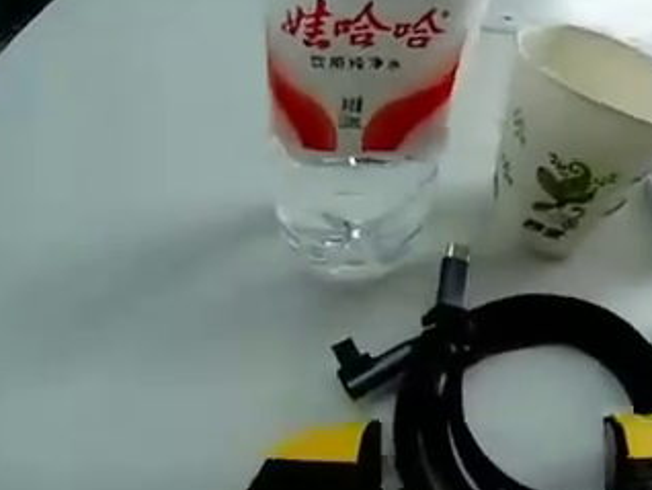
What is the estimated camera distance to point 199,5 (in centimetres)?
33.1

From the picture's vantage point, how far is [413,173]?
0.12m

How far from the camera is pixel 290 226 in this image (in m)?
0.15

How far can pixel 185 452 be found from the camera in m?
0.13

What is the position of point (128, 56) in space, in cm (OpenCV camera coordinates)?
(-16.0, -13.2, 28.1)

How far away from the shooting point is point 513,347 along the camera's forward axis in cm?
14.2

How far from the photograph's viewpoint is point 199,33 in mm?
294

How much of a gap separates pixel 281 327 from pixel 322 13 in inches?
4.14

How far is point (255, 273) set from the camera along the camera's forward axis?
168mm

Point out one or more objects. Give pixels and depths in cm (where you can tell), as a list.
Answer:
- paper cup (585, 160): 12.0 cm
- clear water bottle (378, 42)
- coiled black cable (503, 421)
- white table (91, 267)

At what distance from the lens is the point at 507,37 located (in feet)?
0.97

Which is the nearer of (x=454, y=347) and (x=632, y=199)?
(x=454, y=347)

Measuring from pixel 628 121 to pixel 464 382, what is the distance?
0.10 metres

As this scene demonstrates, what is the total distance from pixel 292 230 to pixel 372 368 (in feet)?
0.19

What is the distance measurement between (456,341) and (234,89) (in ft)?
0.63

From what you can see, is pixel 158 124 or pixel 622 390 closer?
pixel 622 390

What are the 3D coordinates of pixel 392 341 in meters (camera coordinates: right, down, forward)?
(0.022, 0.034, 0.148)

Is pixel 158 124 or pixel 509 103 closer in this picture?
pixel 509 103
